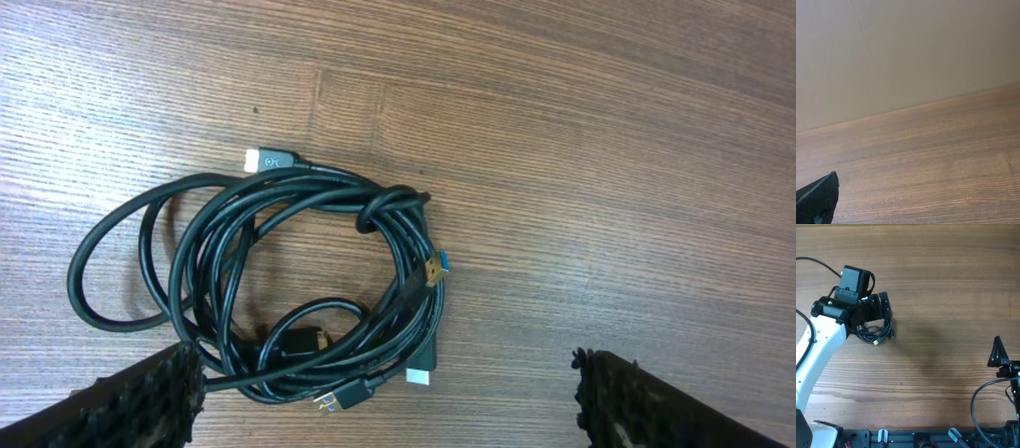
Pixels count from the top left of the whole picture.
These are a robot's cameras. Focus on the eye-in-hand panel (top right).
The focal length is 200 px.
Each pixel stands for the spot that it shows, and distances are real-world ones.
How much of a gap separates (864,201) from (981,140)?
0.244 meters

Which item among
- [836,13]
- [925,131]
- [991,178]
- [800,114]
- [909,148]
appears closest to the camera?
[991,178]

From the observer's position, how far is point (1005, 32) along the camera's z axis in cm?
50.0

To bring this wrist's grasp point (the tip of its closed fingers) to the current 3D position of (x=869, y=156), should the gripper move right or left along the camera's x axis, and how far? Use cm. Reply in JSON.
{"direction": "left", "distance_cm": 9.9}

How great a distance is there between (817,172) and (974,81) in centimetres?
47.2

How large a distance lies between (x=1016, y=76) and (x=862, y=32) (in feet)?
1.489

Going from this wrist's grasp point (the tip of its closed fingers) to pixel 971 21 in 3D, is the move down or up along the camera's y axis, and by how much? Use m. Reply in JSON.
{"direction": "up", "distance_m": 0.271}

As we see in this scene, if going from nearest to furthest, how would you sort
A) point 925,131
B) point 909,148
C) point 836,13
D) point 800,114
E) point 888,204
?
point 888,204
point 909,148
point 925,131
point 836,13
point 800,114

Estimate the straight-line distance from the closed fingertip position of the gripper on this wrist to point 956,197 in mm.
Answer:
233

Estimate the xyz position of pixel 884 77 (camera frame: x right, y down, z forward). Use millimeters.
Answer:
(-67, -105, 626)

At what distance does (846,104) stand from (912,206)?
1.538 ft

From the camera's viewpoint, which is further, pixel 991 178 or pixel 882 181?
pixel 882 181

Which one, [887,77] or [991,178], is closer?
[991,178]

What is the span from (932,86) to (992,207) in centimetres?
40.9

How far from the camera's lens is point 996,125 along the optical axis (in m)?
0.415

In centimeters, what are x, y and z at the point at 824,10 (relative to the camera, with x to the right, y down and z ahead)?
(-21.9, -27.1, 56.8)

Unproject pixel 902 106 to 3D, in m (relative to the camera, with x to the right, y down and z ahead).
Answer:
(-0.016, -0.017, 0.663)

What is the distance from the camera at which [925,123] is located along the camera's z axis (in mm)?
528

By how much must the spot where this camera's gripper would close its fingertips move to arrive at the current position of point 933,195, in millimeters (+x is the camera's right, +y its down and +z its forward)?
(28, 97, 222)

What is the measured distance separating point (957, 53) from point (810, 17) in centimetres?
41.2

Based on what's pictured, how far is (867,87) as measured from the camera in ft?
2.143

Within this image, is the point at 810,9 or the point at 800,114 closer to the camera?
the point at 810,9

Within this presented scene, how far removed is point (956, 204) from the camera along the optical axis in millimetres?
286

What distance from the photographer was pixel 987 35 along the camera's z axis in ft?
1.683

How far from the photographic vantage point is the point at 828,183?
92 millimetres

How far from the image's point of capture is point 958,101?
57.6 centimetres

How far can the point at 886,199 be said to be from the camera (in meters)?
0.345
